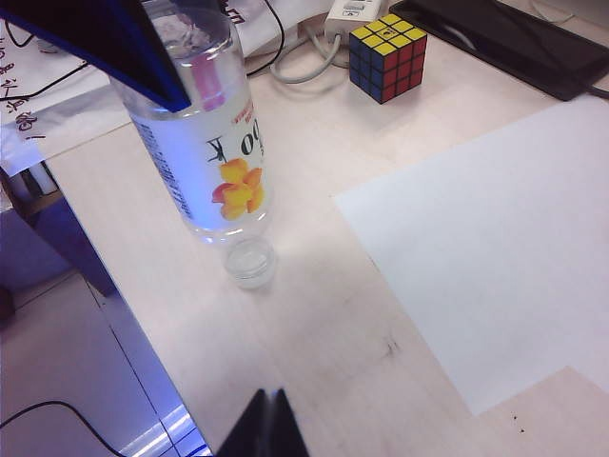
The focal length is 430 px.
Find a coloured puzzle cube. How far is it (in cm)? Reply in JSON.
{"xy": [385, 48], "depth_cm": 43.1}
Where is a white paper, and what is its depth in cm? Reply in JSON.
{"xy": [485, 235], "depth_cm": 36.0}
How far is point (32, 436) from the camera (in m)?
1.164
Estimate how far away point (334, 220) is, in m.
0.384
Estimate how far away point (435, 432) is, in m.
0.277
